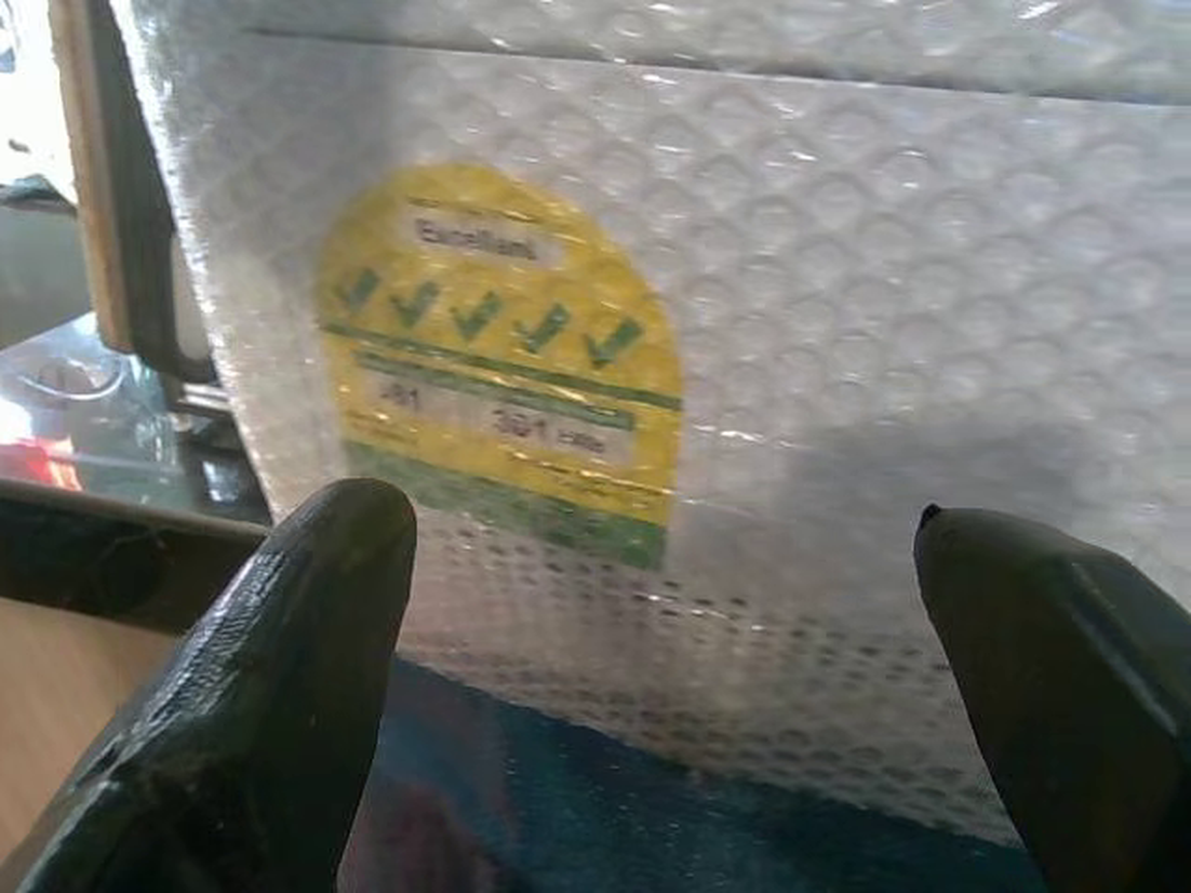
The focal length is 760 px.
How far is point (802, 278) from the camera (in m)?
0.117
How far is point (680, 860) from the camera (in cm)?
24.2
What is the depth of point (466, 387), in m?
0.161
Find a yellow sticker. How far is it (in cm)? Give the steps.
Location: (503, 354)
Edges: (319, 284), (681, 404)
Size in pixels = √((681 - 319)² + (404 - 284)²) = 381 px
True size ≈ 8.0 cm
Distance from the camera = focal length · true size / size in pixels = 760 · 8.0 / 381 = 16.0 cm
